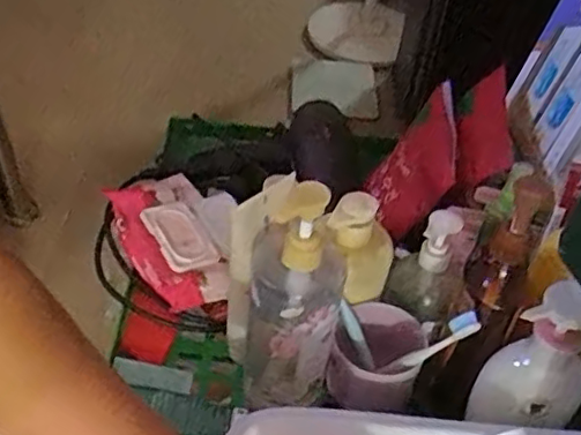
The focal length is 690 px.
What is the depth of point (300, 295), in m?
0.54
